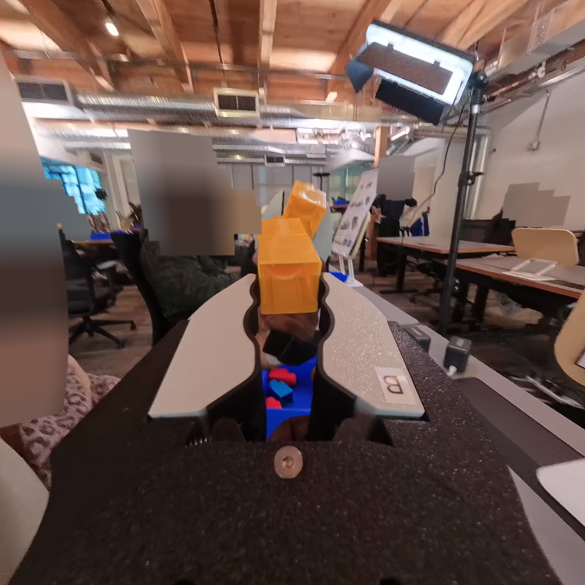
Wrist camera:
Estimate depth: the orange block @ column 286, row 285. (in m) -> 0.122 m
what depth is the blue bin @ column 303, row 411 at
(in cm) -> 35.1 cm
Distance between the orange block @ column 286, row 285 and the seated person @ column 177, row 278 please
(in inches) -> 37.1 in
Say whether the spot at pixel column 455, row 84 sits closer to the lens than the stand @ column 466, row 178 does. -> yes
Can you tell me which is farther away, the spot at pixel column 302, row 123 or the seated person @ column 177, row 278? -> the spot at pixel column 302, row 123
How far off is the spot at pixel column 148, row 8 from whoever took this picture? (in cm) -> 252.6 cm
